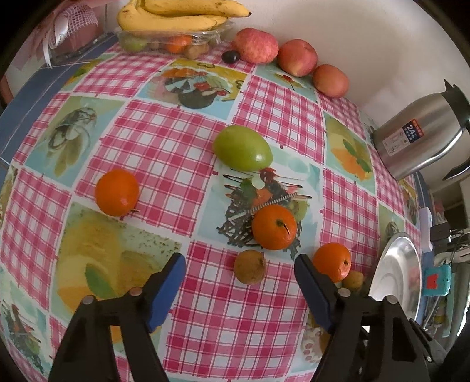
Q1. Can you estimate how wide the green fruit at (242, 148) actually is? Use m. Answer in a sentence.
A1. The physical width of the green fruit at (242, 148) comes out to 0.038 m.

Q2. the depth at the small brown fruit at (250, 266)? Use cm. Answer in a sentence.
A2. From the viewpoint of this photo, the small brown fruit at (250, 266) is 12.3 cm away.

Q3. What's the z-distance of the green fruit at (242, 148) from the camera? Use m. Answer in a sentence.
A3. The green fruit at (242, 148) lies at roughly 0.139 m from the camera.

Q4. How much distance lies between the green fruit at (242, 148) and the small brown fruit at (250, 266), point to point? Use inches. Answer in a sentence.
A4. The 3D distance between the green fruit at (242, 148) and the small brown fruit at (250, 266) comes to 3.6 in.

